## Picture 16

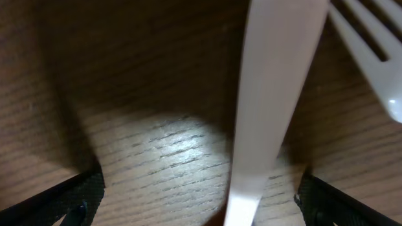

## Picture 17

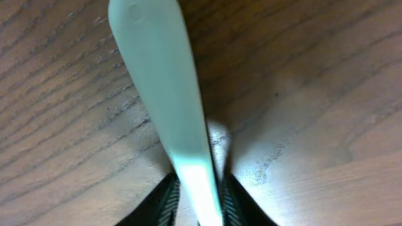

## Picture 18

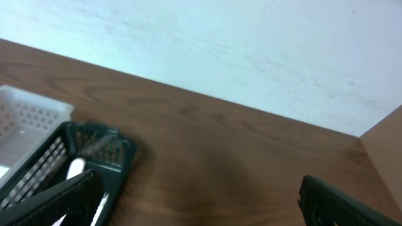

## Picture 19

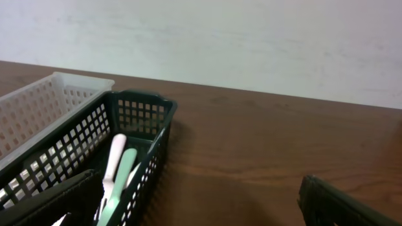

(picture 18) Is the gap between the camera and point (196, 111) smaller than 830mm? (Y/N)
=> Y
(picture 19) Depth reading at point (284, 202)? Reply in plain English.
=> 300mm, roughly.
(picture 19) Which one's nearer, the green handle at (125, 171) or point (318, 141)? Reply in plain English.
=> That's the green handle at (125, 171).
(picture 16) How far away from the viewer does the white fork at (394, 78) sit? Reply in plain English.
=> 70mm.
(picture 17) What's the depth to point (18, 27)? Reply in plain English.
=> That's 70mm.
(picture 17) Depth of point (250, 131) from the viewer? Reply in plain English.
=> The camera is 85mm from point (250, 131).
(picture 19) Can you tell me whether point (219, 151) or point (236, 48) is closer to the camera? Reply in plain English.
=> Point (219, 151), by the look of it.
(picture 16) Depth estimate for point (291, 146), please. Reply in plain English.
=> The depth is 86mm.
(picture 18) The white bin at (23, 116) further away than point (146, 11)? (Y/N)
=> N
